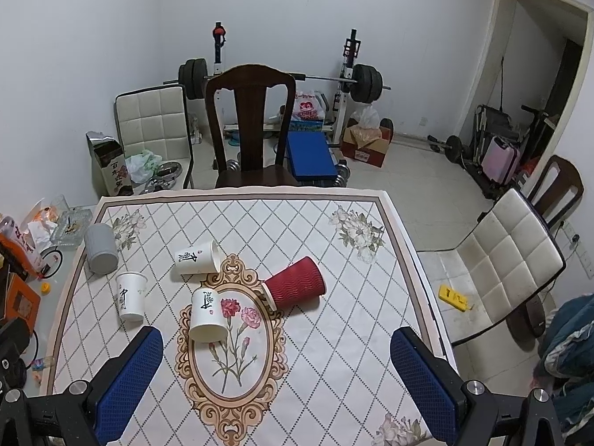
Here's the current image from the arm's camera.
Question: Which direction, as seen by the camera, would carry the ribbed red cup @ (299, 282) toward the white paper cup @ (208, 326) rather than away from it: right or left?
(a) right
(b) left
Answer: (b)

Question: In the image, which direction should the ribbed red cup @ (299, 282) be nudged to increase its distance from the white paper cup @ (208, 326), right or left?
(a) left
(b) right
Answer: (b)

